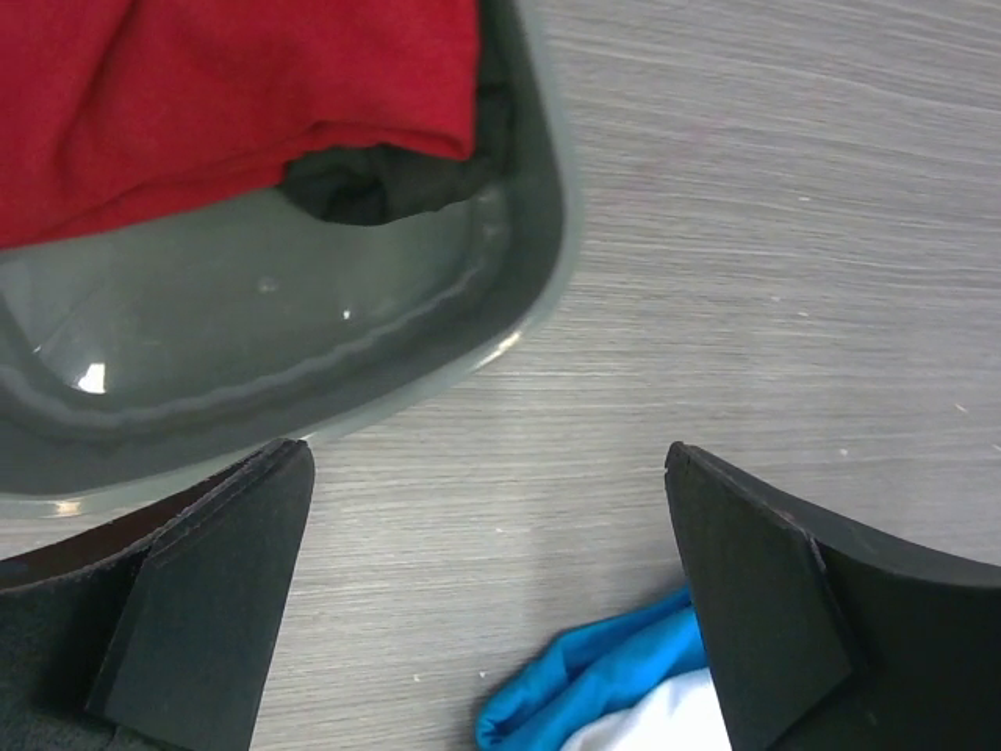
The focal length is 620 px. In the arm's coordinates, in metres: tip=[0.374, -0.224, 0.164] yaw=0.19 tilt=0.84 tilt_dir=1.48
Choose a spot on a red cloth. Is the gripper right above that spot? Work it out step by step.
Red cloth: pixel (147, 108)
Spot straight below the gripper: (424, 410)
Gap right in the picture ≈ -0.092 m
Gap up in the picture ≈ 0.107 m
Picture right, in the arm's axes = (cos(yaw), sin(yaw)) = (cos(0.19), sin(0.19)) = (0.982, 0.189)
Picture up, in the arm's axes = (-sin(yaw), cos(yaw)) = (-0.189, 0.982)
Move = gap right * picture right + gap up * picture up = -0.092 * (0.982, 0.189) + 0.107 * (-0.189, 0.982) = (-0.111, 0.088) m
New position = tip + move = (0.374, -0.224) + (-0.111, 0.088) = (0.263, -0.136) m
Length of the move = sqrt((-0.111)^2 + 0.088^2) = 0.142 m
Lined up (within 0.02 m)? 0.142 >= 0.02, so no
